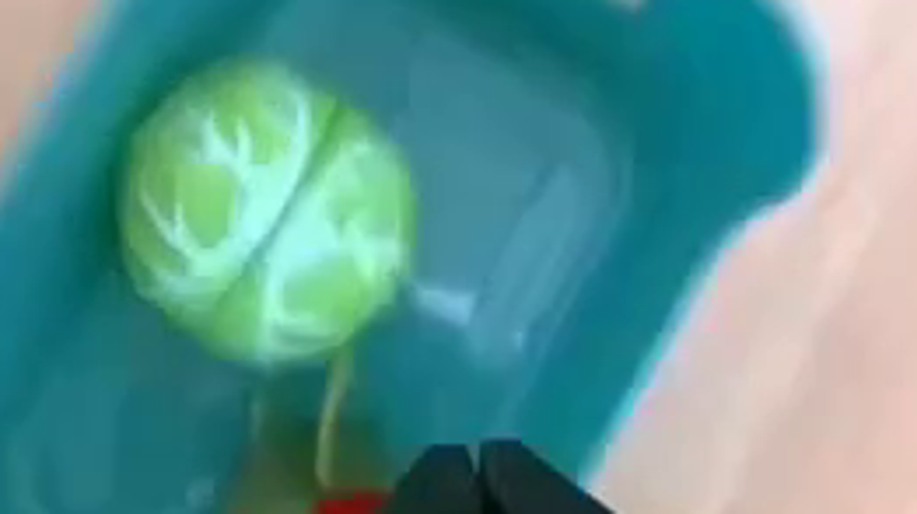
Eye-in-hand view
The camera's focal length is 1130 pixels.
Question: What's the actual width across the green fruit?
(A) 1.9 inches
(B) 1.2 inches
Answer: (A) 1.9 inches

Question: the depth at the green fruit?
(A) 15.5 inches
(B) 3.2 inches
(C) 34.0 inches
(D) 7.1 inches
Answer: (D) 7.1 inches

